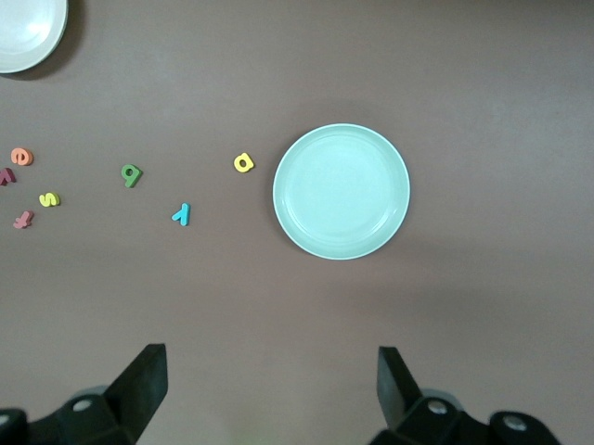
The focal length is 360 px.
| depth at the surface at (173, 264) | 571 mm. |
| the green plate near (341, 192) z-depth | 541 mm. |
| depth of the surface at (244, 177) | 542 mm. |
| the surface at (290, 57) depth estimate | 507 mm. |
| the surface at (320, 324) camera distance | 589 mm. |
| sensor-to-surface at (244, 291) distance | 579 mm. |
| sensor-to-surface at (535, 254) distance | 563 mm. |
